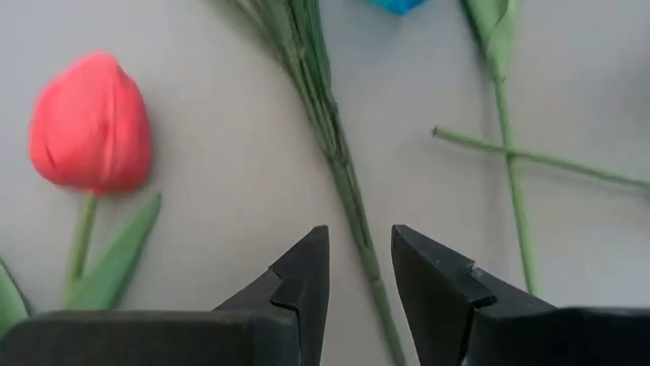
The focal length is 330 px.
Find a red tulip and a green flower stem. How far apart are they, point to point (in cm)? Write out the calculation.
Red tulip: pixel (88, 133), depth ≈ 10.0 cm
Green flower stem: pixel (88, 202), depth ≈ 11.4 cm
Offset in the image plane ≈ 2.4 cm
Depth offset = 11.4 − 10.0 = 1.4 cm
Total distance = √(offset in the image plane² + depth offset²) = √(2.4² + 1.4²) = 2.8 cm
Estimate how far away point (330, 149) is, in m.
0.15
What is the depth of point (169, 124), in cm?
13.4
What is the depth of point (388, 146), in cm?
16.5
